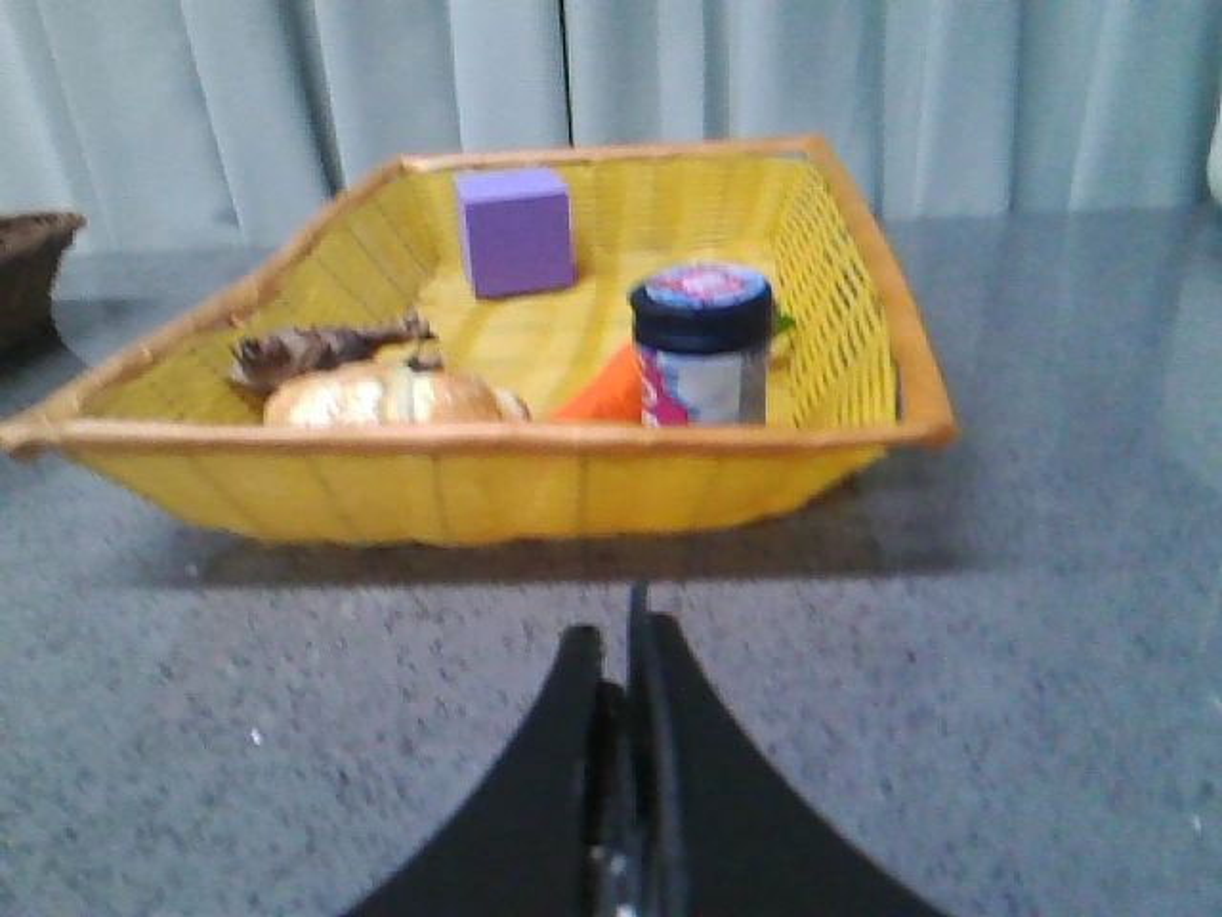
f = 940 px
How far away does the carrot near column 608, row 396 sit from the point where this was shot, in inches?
14in
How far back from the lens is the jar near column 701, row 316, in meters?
0.30m
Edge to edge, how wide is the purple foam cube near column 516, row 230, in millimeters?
62mm
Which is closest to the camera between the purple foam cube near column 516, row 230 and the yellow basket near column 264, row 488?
The yellow basket
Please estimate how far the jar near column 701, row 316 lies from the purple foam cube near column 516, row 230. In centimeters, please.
26cm
